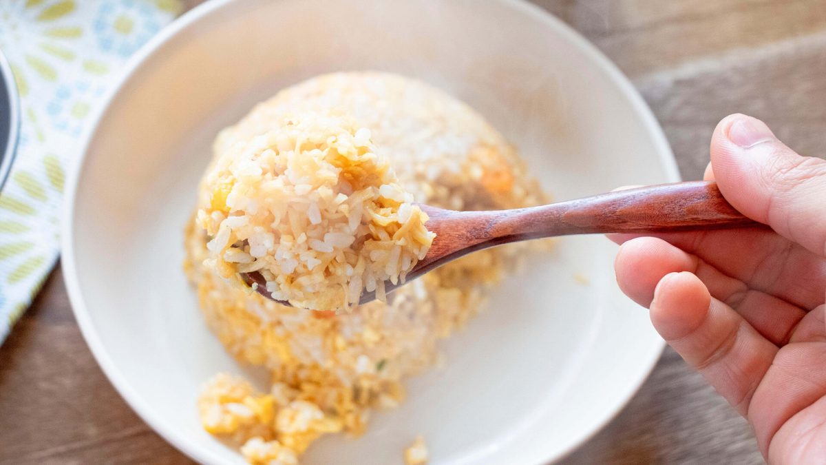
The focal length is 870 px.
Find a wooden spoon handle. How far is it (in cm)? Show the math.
Pixel: (646, 211)
Endpoints: (527, 216), (756, 222)
Apparent span = sqrt((756 - 527)^2 + (222 - 216)^2) = 229 px
True span: about 6.3 cm
Distance = focal length * true span / apparent span = 870 * 6.3 / 229 = 23.9 cm
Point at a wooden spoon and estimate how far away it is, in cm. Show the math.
Pixel: (567, 222)
Endpoints: (241, 276), (757, 222)
Apparent span = sqrt((757 - 241)^2 + (276 - 222)^2) = 519 px
True span: about 14.6 cm
Distance = focal length * true span / apparent span = 870 * 14.6 / 519 = 24.5 cm
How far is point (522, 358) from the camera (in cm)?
31.2
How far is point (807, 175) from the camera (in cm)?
22.8
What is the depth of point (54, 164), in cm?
31.4
